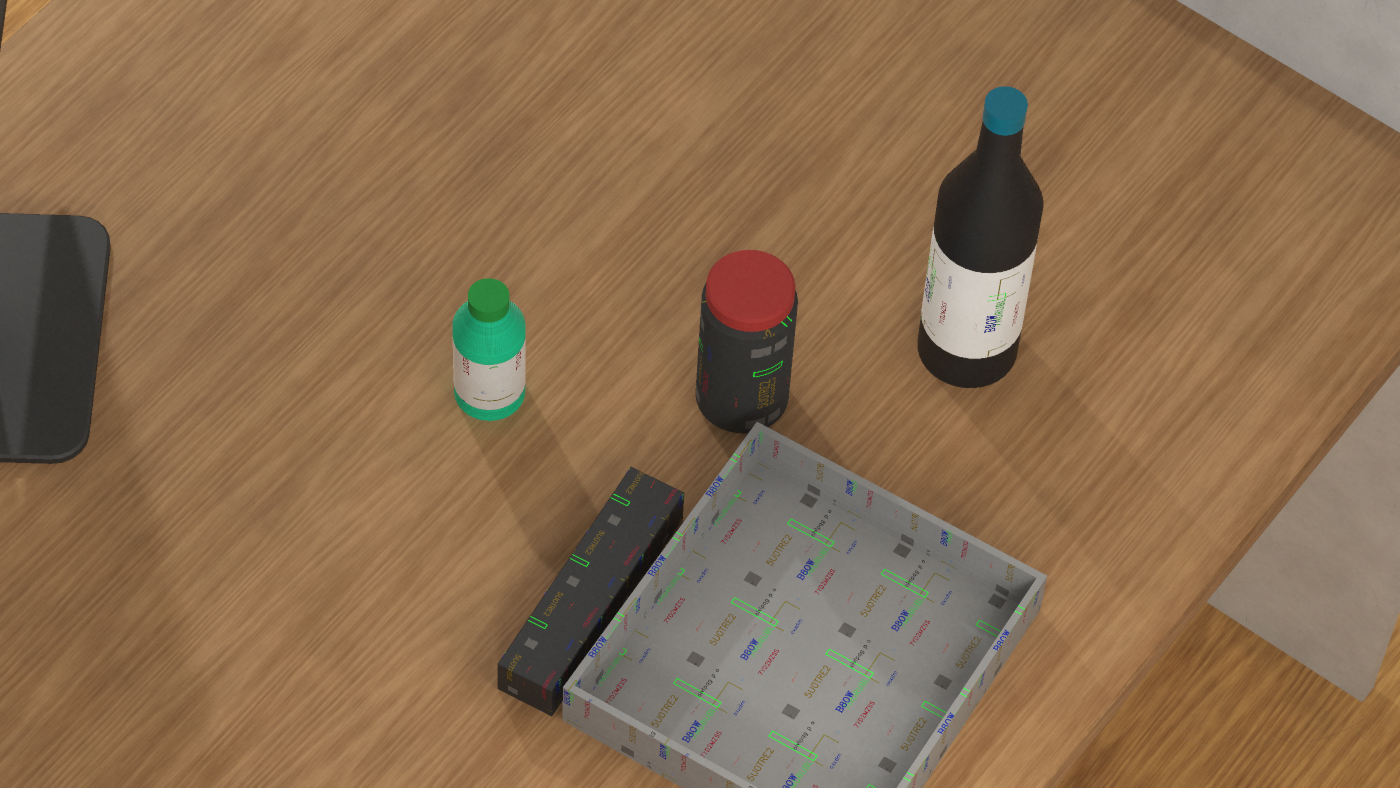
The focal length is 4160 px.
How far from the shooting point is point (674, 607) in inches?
118.14

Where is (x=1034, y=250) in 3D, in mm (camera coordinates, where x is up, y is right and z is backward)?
(104, 242, -3008)

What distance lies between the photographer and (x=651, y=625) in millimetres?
2992

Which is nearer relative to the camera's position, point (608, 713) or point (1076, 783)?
point (608, 713)

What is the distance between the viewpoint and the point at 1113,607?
3017 millimetres

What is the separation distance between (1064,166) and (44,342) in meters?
0.795

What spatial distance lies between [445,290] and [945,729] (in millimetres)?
539

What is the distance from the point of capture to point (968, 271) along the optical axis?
9.828 feet

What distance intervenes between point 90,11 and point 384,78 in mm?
242

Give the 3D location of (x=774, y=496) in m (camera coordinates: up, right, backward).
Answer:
(-0.075, 0.055, -3.056)

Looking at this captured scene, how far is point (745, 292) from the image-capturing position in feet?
9.769

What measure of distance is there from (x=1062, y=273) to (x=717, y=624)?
1.355ft

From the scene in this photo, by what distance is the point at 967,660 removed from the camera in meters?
2.985

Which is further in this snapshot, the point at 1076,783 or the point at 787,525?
the point at 1076,783

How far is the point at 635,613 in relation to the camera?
2.966 m

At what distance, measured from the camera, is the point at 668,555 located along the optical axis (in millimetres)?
2972
